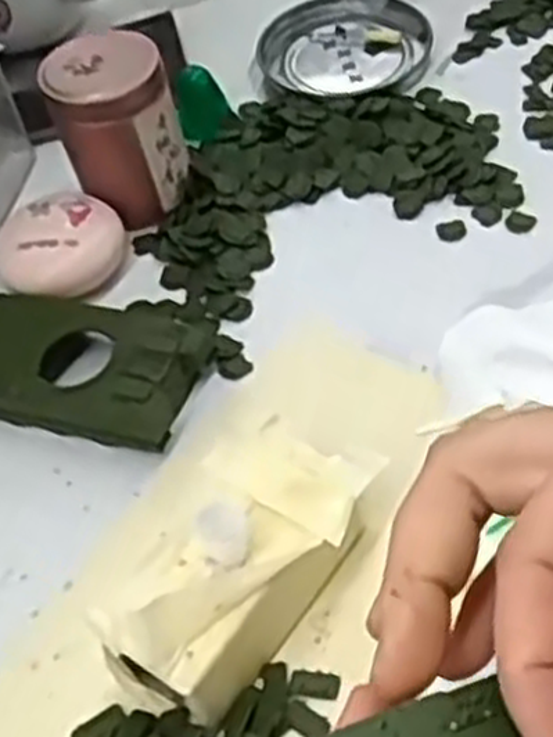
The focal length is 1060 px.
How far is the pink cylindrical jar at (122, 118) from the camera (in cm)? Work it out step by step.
Edge pixels: (83, 34), (156, 224)
True size ≈ 7.9 cm
Size in pixels = √((156 - 83)² + (224 - 34)²) = 204 px
Distance from the camera = focal length · true size / size in pixels = 1060 · 7.9 / 204 = 41.0 cm
